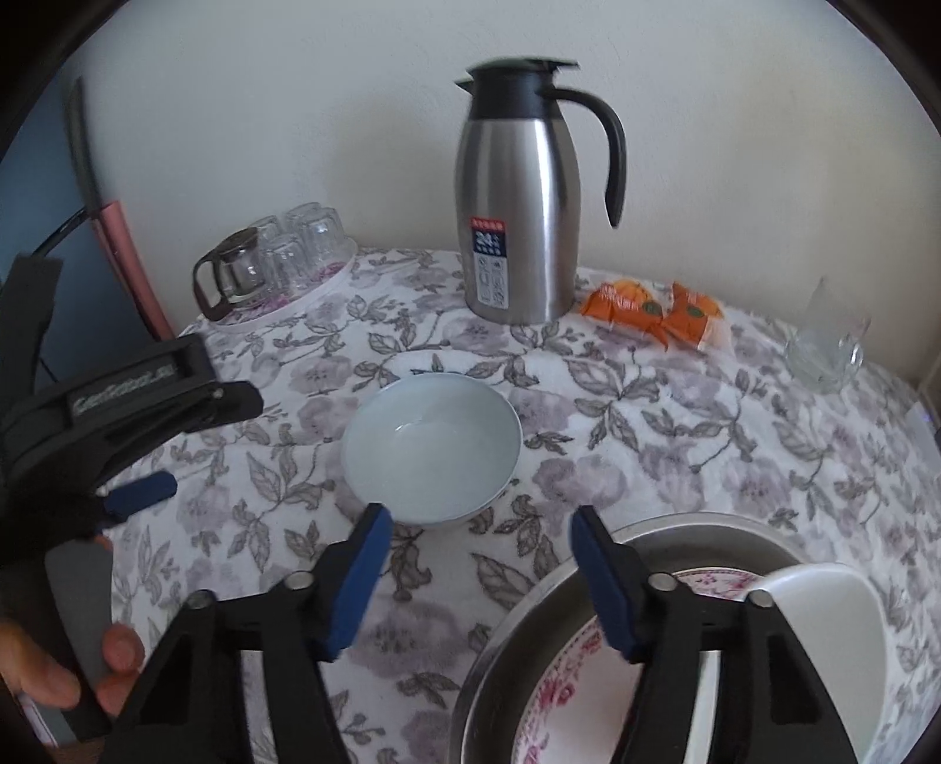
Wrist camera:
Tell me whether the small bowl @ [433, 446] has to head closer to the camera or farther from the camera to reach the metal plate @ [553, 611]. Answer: closer
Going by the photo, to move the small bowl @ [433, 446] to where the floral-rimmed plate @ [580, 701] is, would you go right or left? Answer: right
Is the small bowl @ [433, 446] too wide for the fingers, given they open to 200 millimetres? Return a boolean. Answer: false
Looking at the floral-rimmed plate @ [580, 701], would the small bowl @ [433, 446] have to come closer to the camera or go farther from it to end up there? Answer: closer
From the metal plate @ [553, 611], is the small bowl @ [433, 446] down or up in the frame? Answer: up
